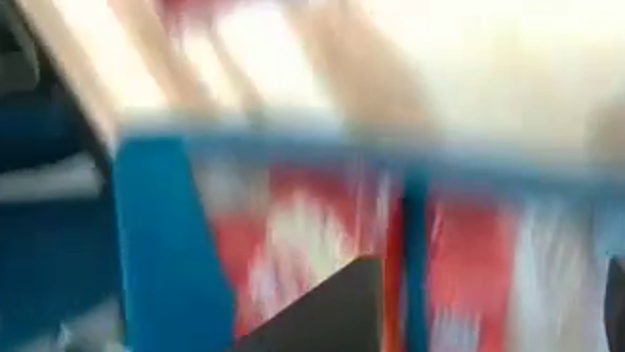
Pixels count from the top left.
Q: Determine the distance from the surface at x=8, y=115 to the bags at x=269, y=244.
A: The estimated distance from the bags at x=269, y=244 to the surface at x=8, y=115 is 182 mm.
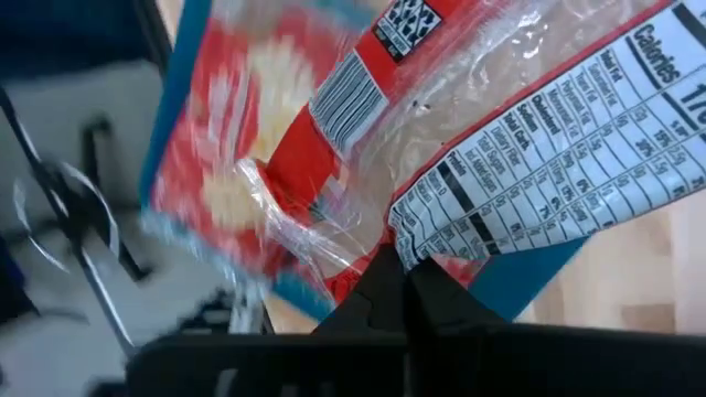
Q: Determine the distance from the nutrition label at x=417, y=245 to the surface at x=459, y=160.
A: The estimated distance from the surface at x=459, y=160 to the nutrition label at x=417, y=245 is 26 mm.
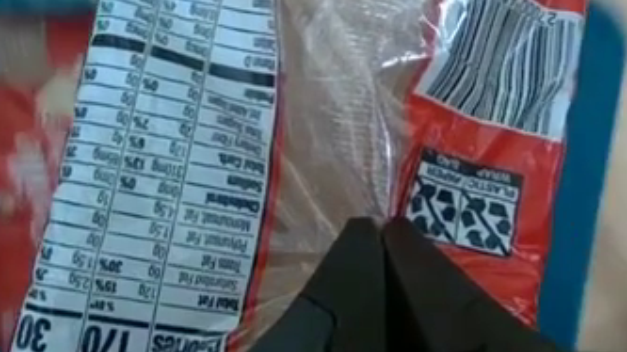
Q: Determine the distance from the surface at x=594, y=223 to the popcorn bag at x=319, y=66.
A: The estimated distance from the popcorn bag at x=319, y=66 to the surface at x=594, y=223 is 174 mm.
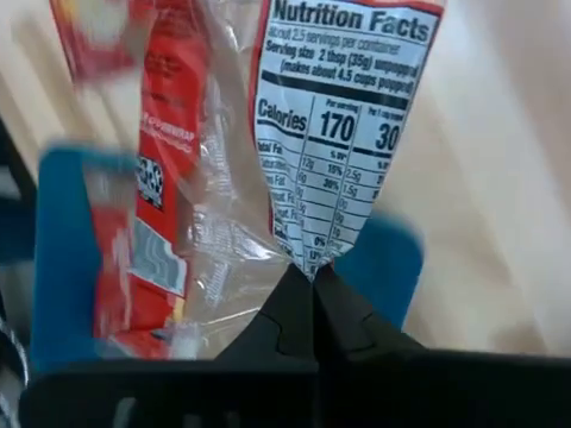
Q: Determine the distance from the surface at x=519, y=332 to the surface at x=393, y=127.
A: The estimated distance from the surface at x=393, y=127 to the surface at x=519, y=332 is 234 mm.
